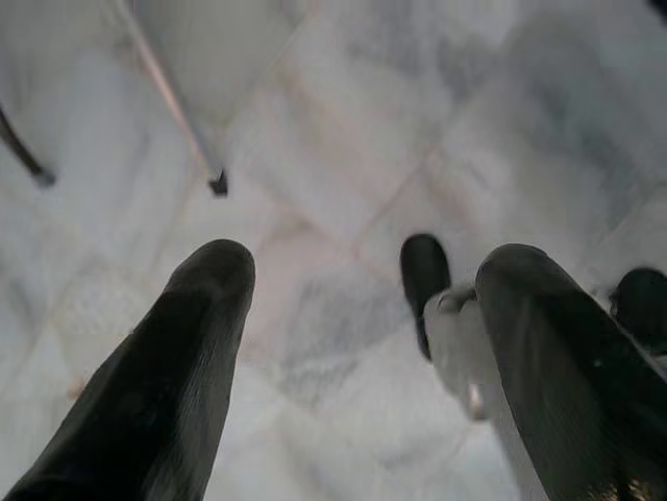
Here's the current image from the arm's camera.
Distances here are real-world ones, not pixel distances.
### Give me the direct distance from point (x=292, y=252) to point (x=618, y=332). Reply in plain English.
About 574 millimetres.

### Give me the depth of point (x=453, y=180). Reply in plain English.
About 601 millimetres.

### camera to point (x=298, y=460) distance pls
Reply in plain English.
Around 650 millimetres.

